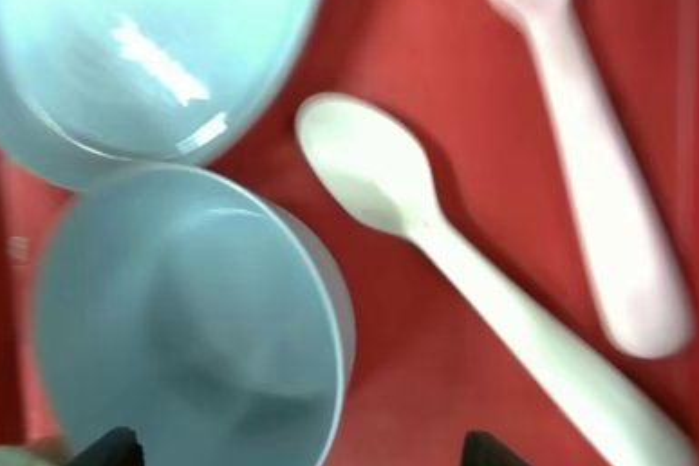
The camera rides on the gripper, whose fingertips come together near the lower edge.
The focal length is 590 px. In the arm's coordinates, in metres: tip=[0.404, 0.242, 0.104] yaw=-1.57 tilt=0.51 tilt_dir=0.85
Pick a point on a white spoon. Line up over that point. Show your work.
White spoon: at (363, 152)
Where the gripper would land: (428, 317)
Error right in the image ≈ -0.021 m
Error up in the image ≈ 0.054 m
Image right, in the arm's axes = (cos(yaw), sin(yaw)) = (cos(-1.57), sin(-1.57)) = (0.001, -1.000)
Image up, in the arm's axes = (-sin(yaw), cos(yaw)) = (1.000, 0.001)
Move = error right · image right + error up · image up = -0.021 · (0.001, -1.000) + 0.054 · (1.000, 0.001) = (0.054, 0.021) m
Target = tip + move = (0.404, 0.242) + (0.054, 0.021) = (0.458, 0.263) m
Distance to move = √(0.054² + 0.021²) = 0.058 m
Already lined up (within 0.02 m)? 0.058 ≥ 0.02, so no
